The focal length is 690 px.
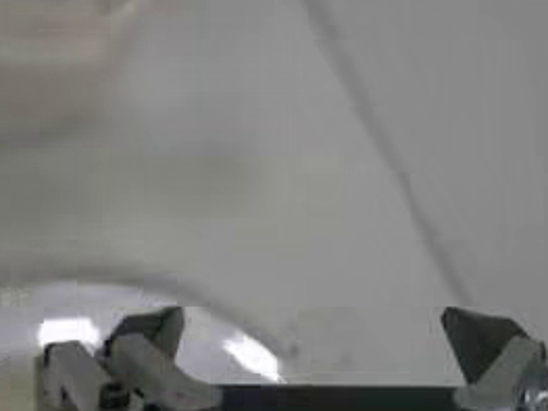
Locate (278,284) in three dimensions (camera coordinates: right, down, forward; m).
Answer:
(0.003, 0.044, 0.395)

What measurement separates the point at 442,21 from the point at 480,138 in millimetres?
92

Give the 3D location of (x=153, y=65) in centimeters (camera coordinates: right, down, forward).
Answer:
(-7.3, -8.5, 41.8)

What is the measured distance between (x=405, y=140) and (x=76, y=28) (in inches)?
9.95

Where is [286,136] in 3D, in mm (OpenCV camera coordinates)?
(8, -45, 445)

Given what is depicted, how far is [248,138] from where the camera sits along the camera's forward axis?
0.430 metres

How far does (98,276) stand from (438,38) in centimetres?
30.8

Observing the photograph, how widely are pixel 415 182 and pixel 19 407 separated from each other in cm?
29.5

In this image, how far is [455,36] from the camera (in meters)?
0.491

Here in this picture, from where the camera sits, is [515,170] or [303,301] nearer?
[303,301]

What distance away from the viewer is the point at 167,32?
435 millimetres

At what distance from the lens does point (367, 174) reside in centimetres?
46.6

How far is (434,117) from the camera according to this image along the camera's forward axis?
515 millimetres

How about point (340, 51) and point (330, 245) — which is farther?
point (340, 51)

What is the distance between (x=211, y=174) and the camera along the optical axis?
405 mm

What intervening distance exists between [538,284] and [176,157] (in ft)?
0.822

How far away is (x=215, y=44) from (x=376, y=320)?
0.665 ft

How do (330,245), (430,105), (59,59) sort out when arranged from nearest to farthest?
(59,59)
(330,245)
(430,105)

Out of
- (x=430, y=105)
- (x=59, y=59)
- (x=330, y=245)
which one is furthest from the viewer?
(x=430, y=105)

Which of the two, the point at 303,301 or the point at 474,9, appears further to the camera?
the point at 474,9

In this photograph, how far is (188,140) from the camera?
0.408 meters

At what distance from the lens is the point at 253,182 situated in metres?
0.416

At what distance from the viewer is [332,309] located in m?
0.405
